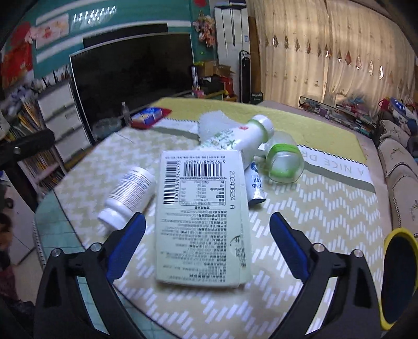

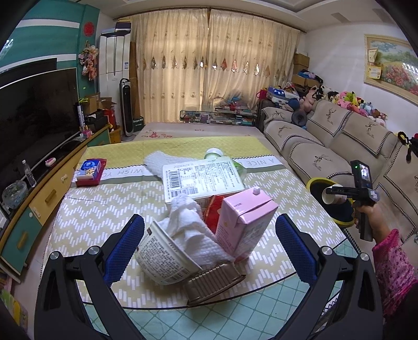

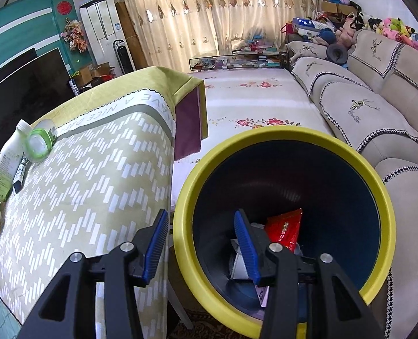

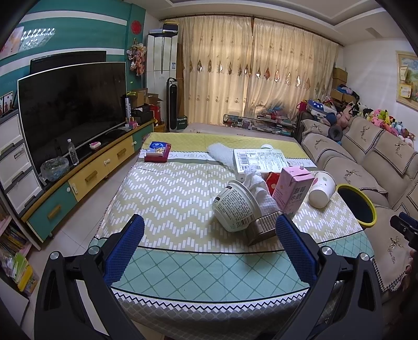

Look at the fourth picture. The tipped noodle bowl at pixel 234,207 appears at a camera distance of 24 centimetres.
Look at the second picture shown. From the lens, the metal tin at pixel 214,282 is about 14 centimetres away.
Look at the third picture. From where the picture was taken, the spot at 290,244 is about 23 centimetres away.
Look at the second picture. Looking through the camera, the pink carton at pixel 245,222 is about 14 centimetres away.
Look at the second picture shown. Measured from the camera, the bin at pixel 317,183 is 51 centimetres away.
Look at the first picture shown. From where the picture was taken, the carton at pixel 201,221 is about 12 centimetres away.
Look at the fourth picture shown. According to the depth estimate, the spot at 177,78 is 243 centimetres from the camera.
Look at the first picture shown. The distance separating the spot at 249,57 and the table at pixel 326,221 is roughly 242 centimetres.
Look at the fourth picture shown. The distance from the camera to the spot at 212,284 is 19 centimetres.
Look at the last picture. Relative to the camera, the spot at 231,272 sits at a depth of 21 centimetres.
